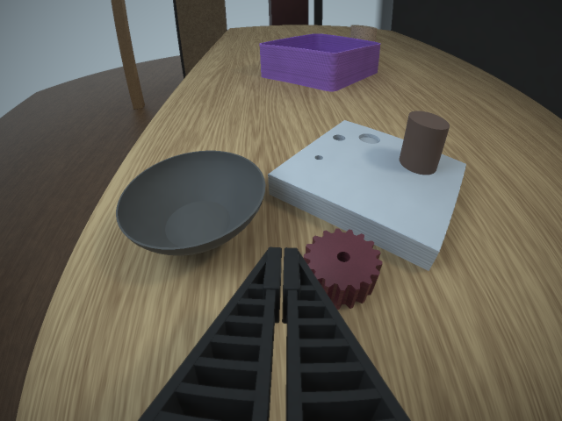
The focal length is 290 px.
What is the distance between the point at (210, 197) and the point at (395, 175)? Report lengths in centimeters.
14.8 cm
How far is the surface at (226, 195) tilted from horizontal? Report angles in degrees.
39 degrees
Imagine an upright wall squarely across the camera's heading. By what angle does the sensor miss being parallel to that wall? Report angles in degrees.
42 degrees
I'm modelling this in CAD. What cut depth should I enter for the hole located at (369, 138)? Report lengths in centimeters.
0.4 cm
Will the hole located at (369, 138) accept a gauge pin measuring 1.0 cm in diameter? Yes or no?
yes
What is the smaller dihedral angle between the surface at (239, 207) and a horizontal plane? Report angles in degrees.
39 degrees
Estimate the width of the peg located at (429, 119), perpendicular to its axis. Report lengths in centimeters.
3.5 cm
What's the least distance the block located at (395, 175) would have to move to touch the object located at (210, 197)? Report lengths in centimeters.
1.6 cm
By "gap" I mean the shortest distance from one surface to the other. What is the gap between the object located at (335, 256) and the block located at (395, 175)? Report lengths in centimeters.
1.6 cm
